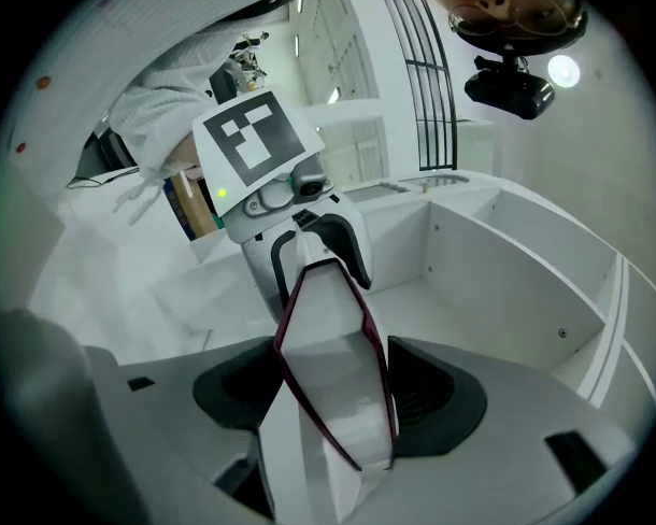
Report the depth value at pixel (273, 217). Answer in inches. 5.0
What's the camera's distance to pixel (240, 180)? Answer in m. 0.087
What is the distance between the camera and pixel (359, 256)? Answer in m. 0.155
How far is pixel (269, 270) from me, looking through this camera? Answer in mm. 133
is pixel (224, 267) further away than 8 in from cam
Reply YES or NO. YES
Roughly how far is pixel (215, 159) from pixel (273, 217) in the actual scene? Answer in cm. 6.0
